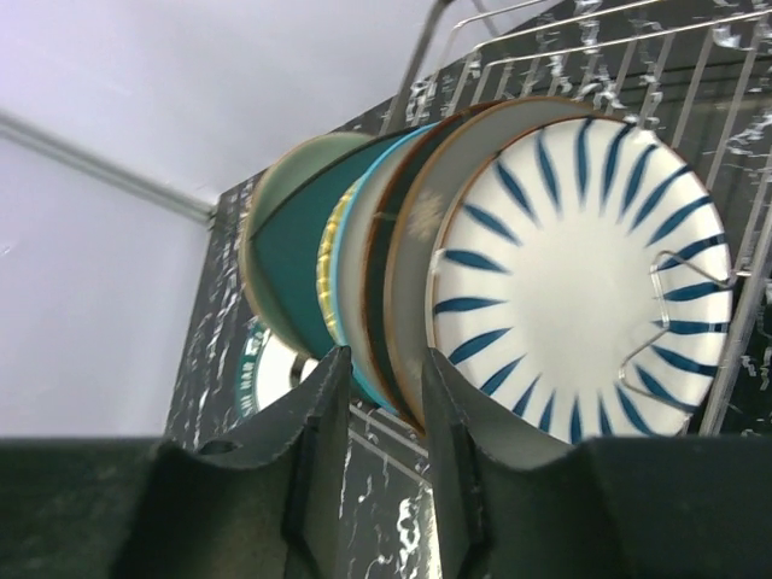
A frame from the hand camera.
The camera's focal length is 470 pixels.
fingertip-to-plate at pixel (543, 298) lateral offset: Right by 8.6 centimetres.
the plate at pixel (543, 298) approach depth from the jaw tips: 8.5 centimetres.
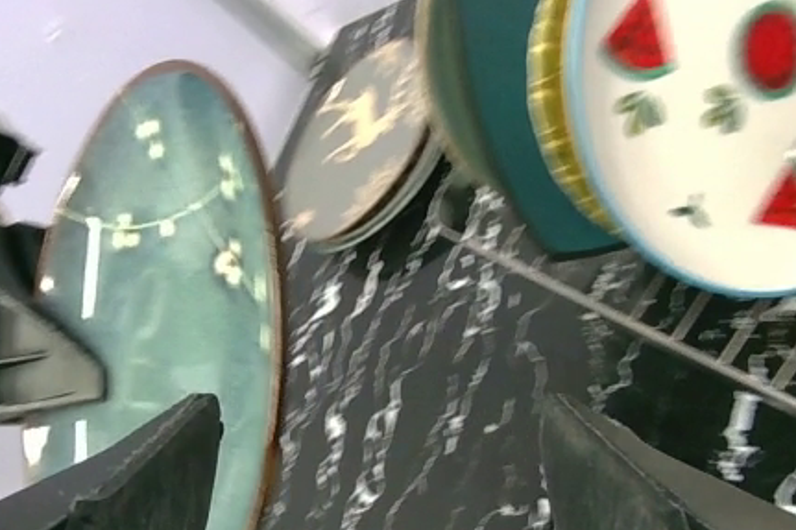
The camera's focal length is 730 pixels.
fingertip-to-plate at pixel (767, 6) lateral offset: Right by 16.8 centimetres.
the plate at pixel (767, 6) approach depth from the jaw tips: 22.1 centimetres.
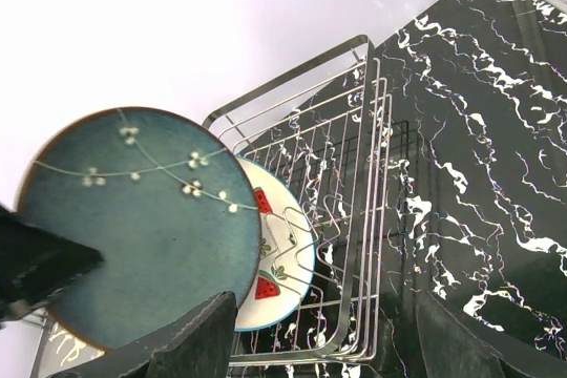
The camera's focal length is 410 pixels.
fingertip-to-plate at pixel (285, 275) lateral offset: Left by 5.0 centimetres.
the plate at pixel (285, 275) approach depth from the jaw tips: 20.7 centimetres.
